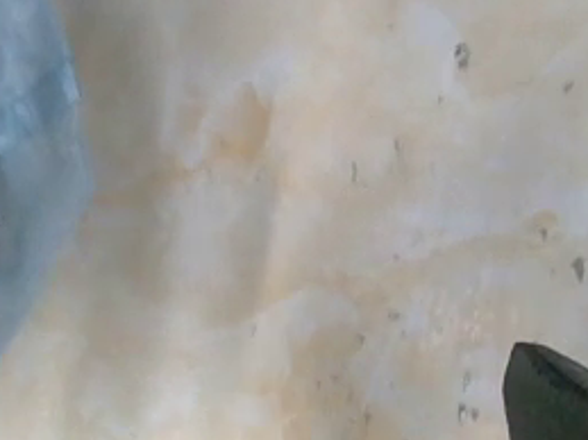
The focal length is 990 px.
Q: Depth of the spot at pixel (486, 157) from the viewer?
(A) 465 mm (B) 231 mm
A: (B)
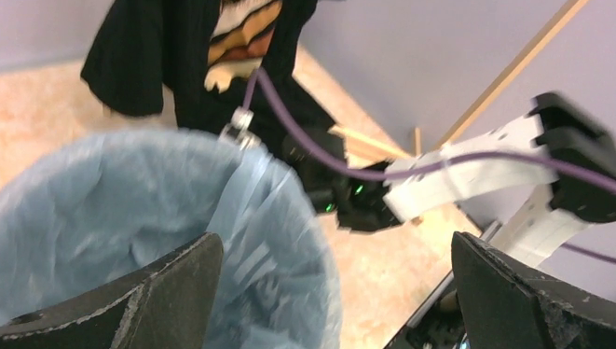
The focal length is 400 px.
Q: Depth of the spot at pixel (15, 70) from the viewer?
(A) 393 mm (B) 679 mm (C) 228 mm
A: (B)
